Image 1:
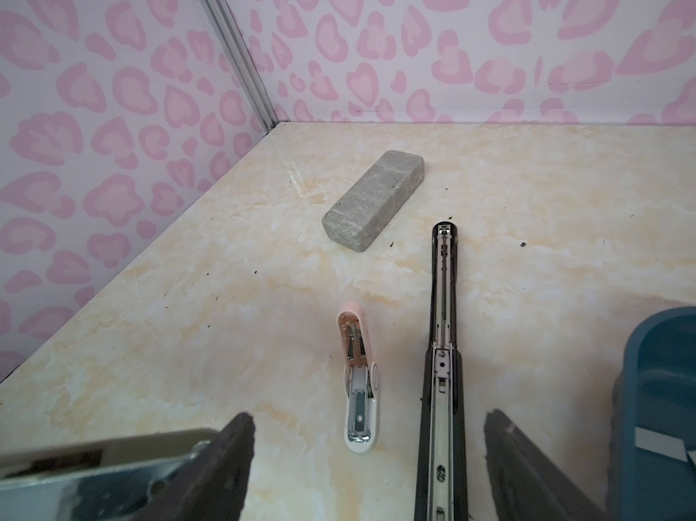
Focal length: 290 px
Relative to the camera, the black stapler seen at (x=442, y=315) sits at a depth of 26.3 centimetres.
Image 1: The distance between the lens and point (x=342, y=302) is 33.8 centimetres.
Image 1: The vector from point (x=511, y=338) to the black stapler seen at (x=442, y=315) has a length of 6.5 centimetres.
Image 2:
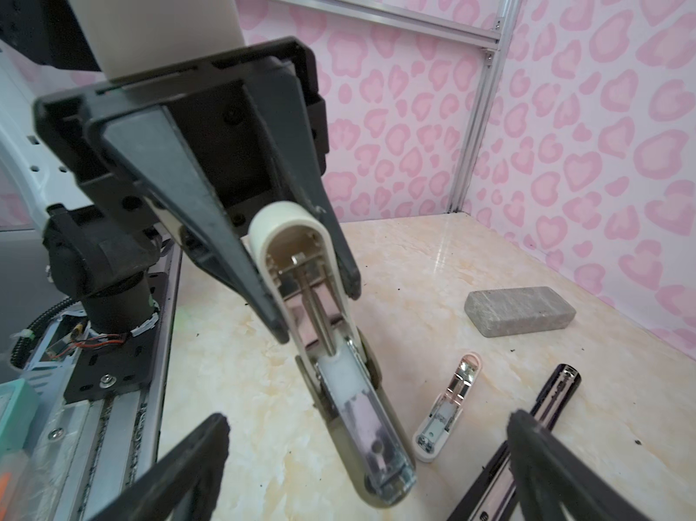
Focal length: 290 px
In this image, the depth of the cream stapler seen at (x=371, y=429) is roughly 10.1 centimetres.
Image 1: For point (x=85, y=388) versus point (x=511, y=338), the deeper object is point (x=85, y=388).
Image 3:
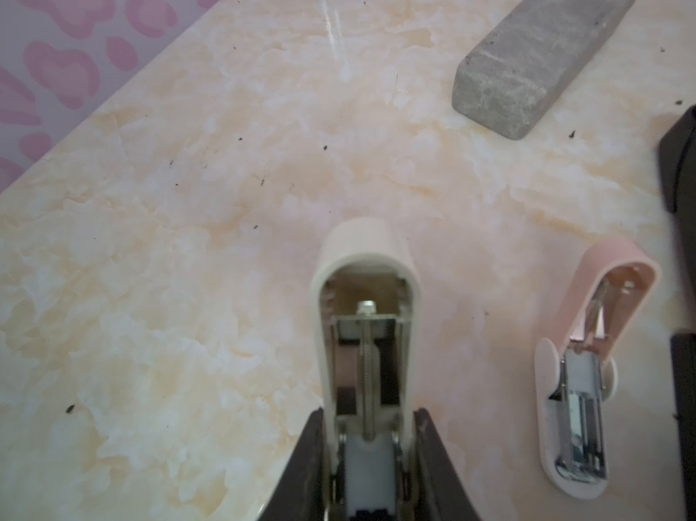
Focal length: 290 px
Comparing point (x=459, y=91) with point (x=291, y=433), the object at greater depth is point (x=459, y=91).
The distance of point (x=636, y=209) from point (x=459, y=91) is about 14.3 centimetres.
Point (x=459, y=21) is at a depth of 28.0 centimetres.
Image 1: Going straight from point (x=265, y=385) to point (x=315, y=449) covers 8.4 centimetres.
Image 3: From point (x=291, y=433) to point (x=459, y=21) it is 36.0 centimetres.
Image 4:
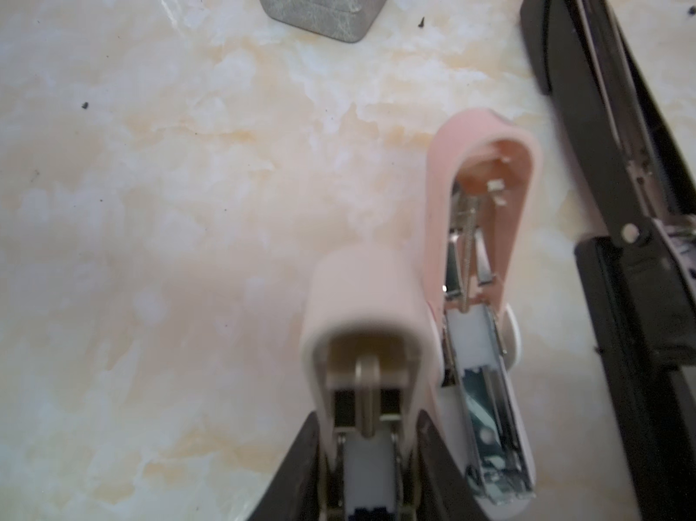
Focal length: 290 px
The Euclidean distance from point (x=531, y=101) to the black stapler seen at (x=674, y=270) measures 9.7 centimetres.
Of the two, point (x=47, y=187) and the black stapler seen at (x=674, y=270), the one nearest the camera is the black stapler seen at (x=674, y=270).
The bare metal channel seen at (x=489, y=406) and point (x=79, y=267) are 17.6 centimetres apart.
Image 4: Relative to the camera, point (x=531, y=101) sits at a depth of 14.2 centimetres.
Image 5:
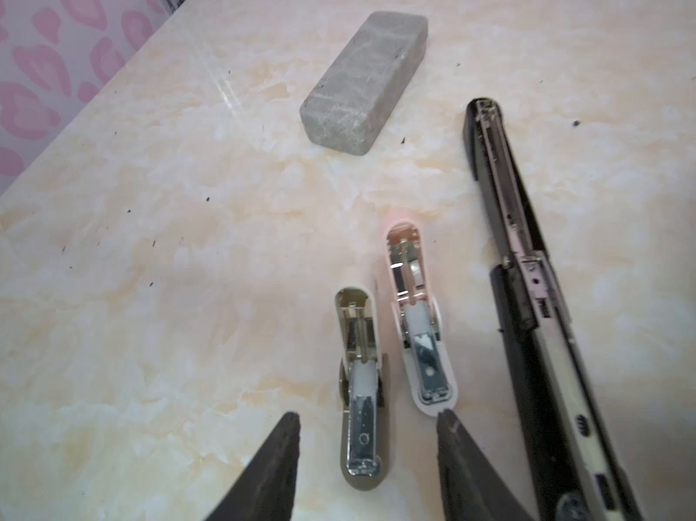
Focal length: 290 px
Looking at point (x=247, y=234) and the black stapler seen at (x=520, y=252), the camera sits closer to the black stapler seen at (x=520, y=252).
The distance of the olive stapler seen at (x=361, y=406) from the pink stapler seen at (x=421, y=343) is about 4.9 centimetres.
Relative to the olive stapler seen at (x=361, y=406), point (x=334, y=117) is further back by 8.6 centimetres.
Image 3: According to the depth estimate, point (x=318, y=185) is 23.4 centimetres from the camera.
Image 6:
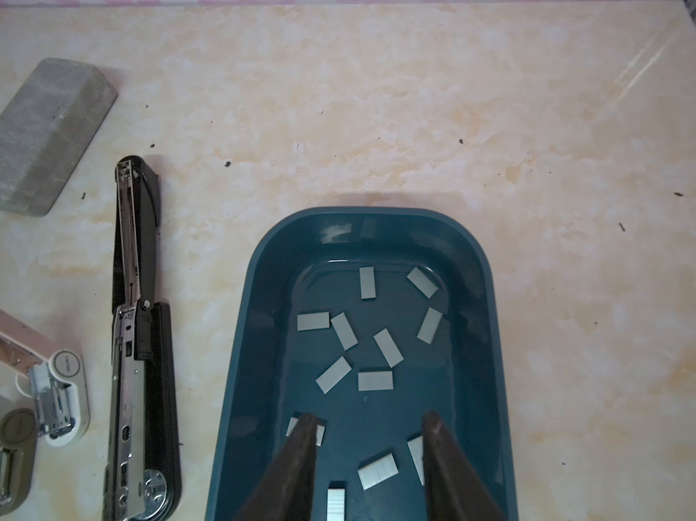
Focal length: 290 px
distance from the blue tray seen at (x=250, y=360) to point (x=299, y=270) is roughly 8.2 centimetres
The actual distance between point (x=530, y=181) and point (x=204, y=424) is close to 35.4 centimetres.
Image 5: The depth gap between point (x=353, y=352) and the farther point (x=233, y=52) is 23.2 centimetres.
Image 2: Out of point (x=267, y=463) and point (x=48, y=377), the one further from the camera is point (x=48, y=377).
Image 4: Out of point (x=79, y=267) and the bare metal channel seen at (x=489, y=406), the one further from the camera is point (x=79, y=267).
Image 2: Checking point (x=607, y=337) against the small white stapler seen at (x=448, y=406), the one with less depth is the small white stapler seen at (x=448, y=406).
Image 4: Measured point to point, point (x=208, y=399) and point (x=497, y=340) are 10.7 centimetres apart.
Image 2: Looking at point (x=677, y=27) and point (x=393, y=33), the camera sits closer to point (x=677, y=27).
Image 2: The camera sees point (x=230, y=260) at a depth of 8.7 centimetres.
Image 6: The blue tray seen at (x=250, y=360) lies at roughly 19.6 centimetres from the camera.
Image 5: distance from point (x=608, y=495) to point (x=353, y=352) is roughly 12.7 centimetres
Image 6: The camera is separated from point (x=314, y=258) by 25.5 centimetres.
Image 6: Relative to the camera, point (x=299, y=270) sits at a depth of 25.4 centimetres.
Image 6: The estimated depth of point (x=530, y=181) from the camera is 27.8 centimetres.
